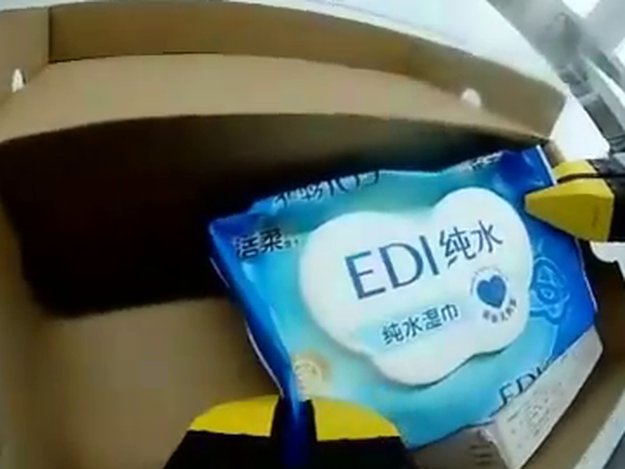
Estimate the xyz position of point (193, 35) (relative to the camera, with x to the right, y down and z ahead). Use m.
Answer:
(-0.077, -0.130, 0.203)

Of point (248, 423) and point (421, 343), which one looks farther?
point (421, 343)

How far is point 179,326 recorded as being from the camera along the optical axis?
0.153 meters

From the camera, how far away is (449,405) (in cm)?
12.3

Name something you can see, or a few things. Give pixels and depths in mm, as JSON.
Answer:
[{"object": "open cardboard box", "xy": [71, 350], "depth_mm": 127}]

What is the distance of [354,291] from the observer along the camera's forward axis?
0.128 meters

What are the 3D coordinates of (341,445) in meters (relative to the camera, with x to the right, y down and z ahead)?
(0.008, 0.052, 0.080)

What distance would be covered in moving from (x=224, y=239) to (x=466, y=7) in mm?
800

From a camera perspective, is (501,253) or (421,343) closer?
(421,343)

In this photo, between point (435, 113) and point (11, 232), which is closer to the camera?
point (11, 232)

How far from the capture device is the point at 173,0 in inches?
7.26

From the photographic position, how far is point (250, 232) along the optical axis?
12.7cm

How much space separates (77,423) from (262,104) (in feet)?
0.481

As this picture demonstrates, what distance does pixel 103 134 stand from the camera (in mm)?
87

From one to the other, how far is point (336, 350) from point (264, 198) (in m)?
0.059

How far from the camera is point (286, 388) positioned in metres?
0.111

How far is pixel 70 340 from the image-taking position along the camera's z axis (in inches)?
5.06

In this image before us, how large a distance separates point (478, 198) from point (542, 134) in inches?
4.07
